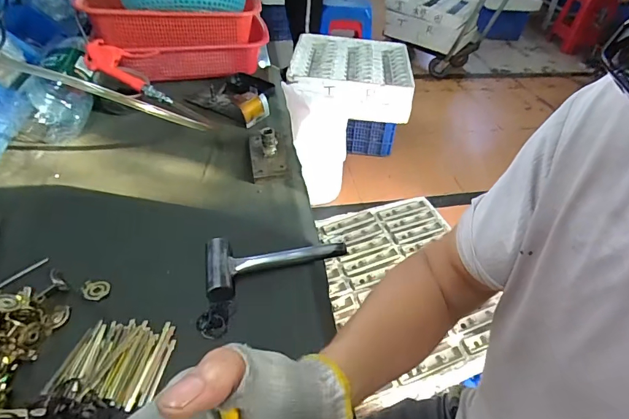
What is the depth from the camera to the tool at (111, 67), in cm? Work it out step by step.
Edges: (85, 57), (172, 99)
Actual span parallel to the image plane ≈ 18.6 cm
Span in the image = √((172 − 85)² + (99 − 57)²) = 97 px
Focal length ≈ 400 px
Depth = focal length × actual span ÷ span in the image = 400 × 18.6 ÷ 97 = 76.7 cm
